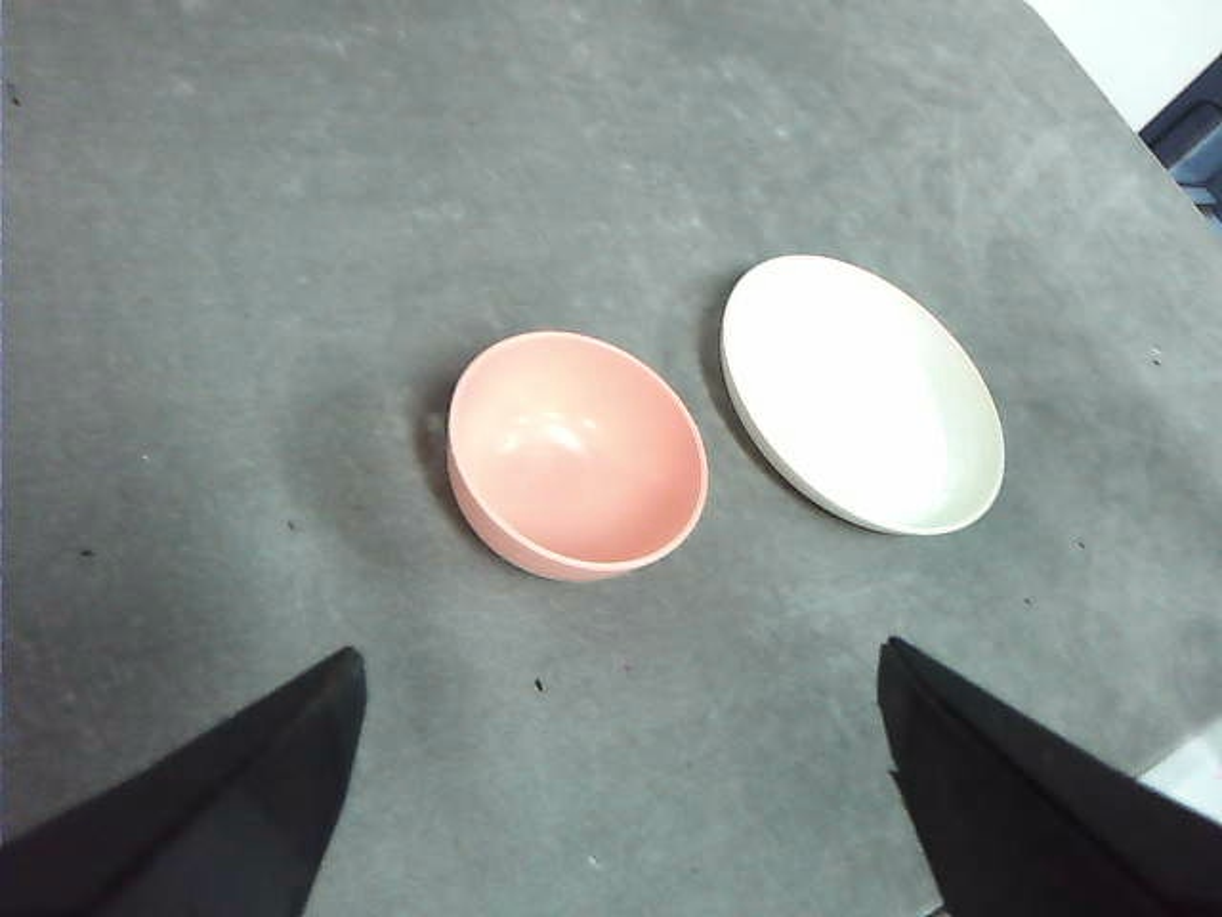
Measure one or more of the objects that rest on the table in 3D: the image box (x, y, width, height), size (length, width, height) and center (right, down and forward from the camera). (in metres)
1. pink bowl: [449, 331, 259, 250], [0.124, 0.115, 0.056], [-0.022, 0.005, 0.400] m

